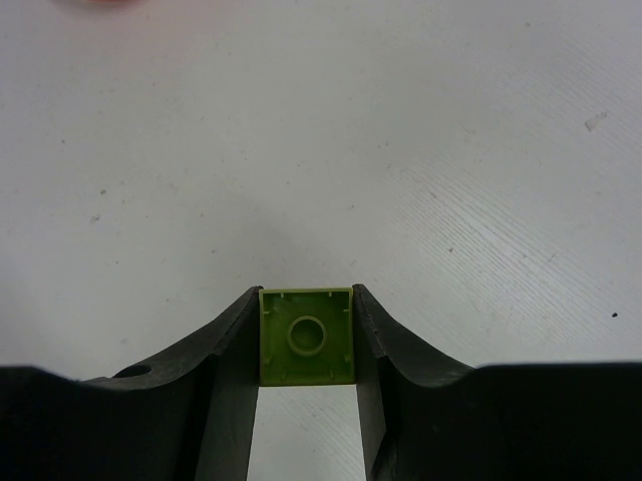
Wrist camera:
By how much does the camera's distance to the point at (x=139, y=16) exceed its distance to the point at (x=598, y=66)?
7.4 cm
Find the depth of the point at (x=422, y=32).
32.7 cm
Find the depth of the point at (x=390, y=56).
33.1 cm
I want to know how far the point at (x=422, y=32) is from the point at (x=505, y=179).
14.0 cm
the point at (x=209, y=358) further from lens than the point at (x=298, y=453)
No
